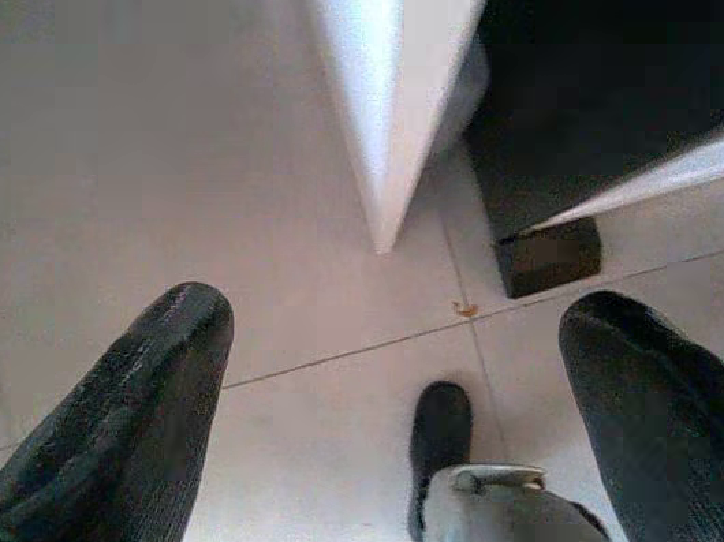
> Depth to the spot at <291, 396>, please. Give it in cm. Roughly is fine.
64 cm
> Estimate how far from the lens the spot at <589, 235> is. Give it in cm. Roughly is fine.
63 cm
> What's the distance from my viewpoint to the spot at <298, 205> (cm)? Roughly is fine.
66 cm
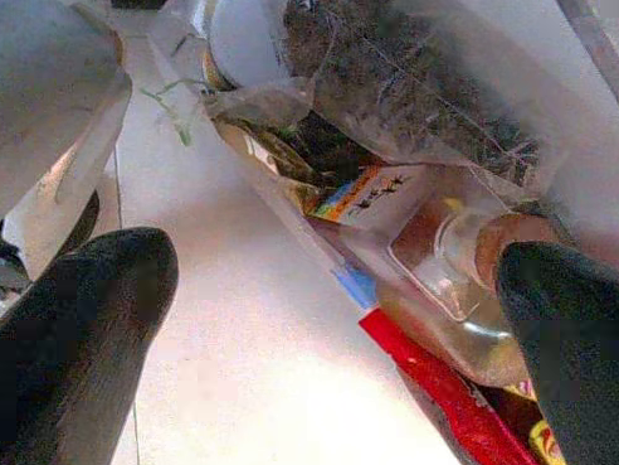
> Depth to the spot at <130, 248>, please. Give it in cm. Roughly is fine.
8 cm
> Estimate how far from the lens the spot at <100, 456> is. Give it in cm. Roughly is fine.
7 cm
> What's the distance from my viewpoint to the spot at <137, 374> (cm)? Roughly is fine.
8 cm
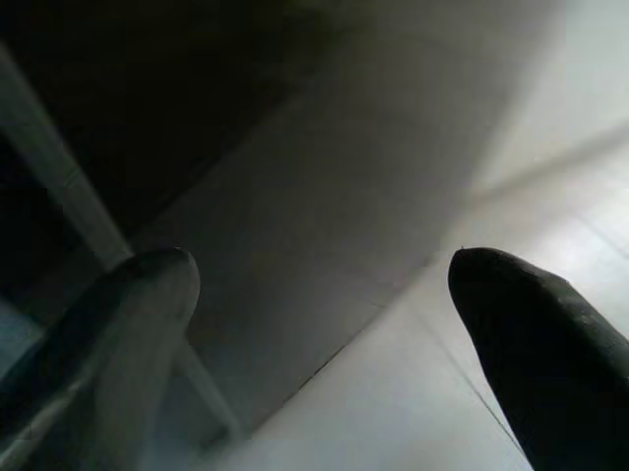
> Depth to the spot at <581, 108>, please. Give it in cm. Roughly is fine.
88 cm
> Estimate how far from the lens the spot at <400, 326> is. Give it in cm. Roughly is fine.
82 cm
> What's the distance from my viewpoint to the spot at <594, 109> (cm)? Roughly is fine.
91 cm
